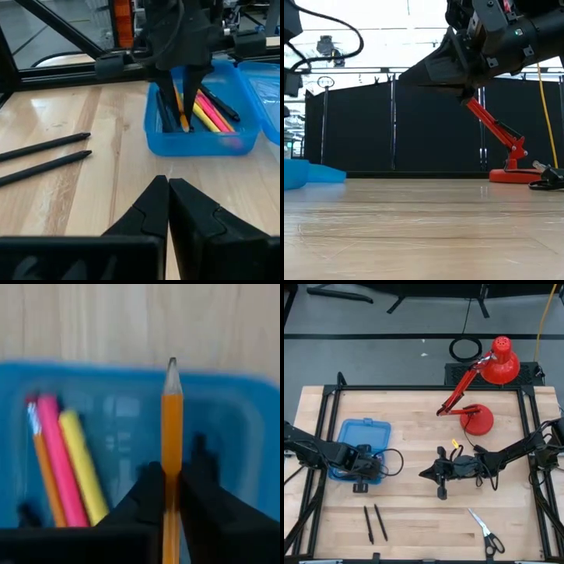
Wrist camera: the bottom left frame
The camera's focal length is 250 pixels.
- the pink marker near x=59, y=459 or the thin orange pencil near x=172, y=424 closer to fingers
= thin orange pencil
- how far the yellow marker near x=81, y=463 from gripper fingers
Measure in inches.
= 1.6
